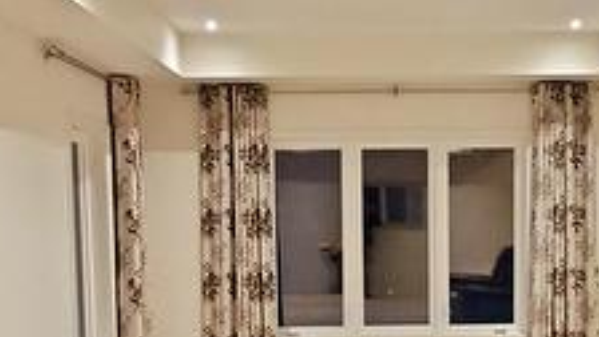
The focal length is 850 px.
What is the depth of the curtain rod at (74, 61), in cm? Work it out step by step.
Endpoints: (40, 47), (108, 77)
True span ≈ 41.3 cm
Span in pixels = √((108 - 40)² + (77 - 47)²) = 74 px
Distance = focal length · true span / span in pixels = 850 · 41.3 / 74 = 474.4 cm
